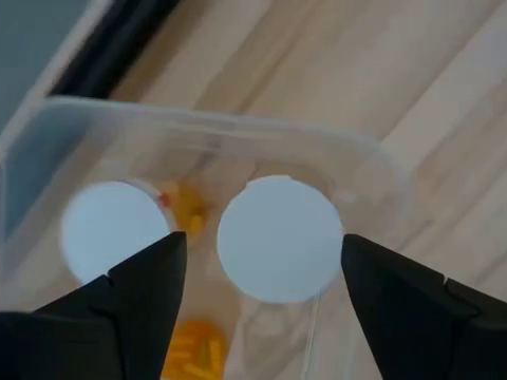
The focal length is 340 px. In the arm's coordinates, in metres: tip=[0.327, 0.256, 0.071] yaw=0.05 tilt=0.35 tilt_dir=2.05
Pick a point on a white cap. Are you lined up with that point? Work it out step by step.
White cap: pixel (281, 228)
Spot straight below the gripper: (273, 247)
Error right in the picture ≈ 0.002 m
Error up in the picture ≈ 0.007 m
Picture right, in the arm's axes = (cos(yaw), sin(yaw)) = (cos(0.05), sin(0.05)) = (0.999, 0.050)
Picture up, in the arm's axes = (-sin(yaw), cos(yaw)) = (-0.050, 0.999)
Move = error right × picture right + error up × picture up = 0.002 × (0.999, 0.050) + 0.007 × (-0.050, 0.999) = (0.002, 0.007) m
Target = tip + move = (0.327, 0.256) + (0.002, 0.007) = (0.329, 0.263) m
Length of the move = √(0.002² + 0.007²) = 0.007 m
Lined up (within 0.02 m)? 0.007 < 0.02, so yes
